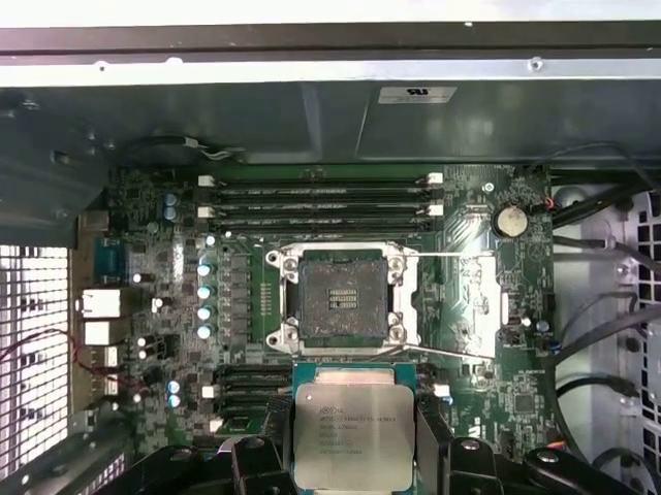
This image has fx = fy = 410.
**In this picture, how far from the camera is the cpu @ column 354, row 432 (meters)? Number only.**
0.146

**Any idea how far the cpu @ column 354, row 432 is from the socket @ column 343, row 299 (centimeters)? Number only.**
13.1

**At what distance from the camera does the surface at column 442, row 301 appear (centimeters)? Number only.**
27.6

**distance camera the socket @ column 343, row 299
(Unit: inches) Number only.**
10.8

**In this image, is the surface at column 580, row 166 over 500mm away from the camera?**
No

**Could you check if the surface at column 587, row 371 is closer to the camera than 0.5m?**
Yes

